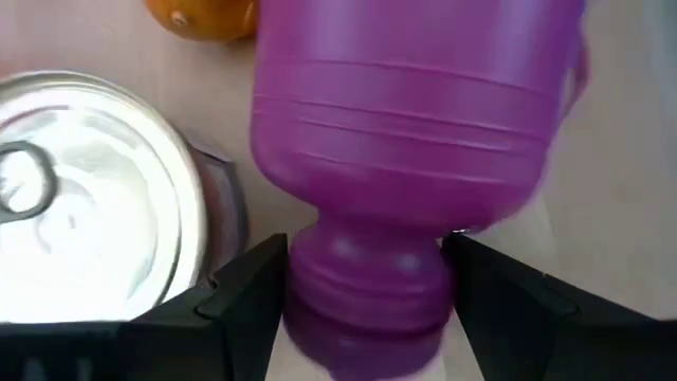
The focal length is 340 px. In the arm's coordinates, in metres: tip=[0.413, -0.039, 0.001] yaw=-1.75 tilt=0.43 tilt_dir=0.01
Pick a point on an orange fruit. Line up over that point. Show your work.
Orange fruit: pixel (217, 20)
Going straight down, the gripper lands at: (370, 245)
Offset right in the image ≈ -0.053 m
Offset up in the image ≈ 0.078 m
Image right, in the arm's axes = (cos(yaw), sin(yaw)) = (cos(-1.75), sin(-1.75)) = (-0.178, -0.984)
Image up, in the arm's axes = (-sin(yaw), cos(yaw)) = (0.984, -0.178)
Move = offset right × image right + offset up × image up = -0.053 × (-0.178, -0.984) + 0.078 × (0.984, -0.178) = (0.086, 0.038) m
Target = tip + move = (0.413, -0.039) + (0.086, 0.038) = (0.499, -0.001) m
Length of the move = √(0.086² + 0.038²) = 0.094 m
Lined up to begin with (within 0.02 m)? 0.094 ≥ 0.02, so no
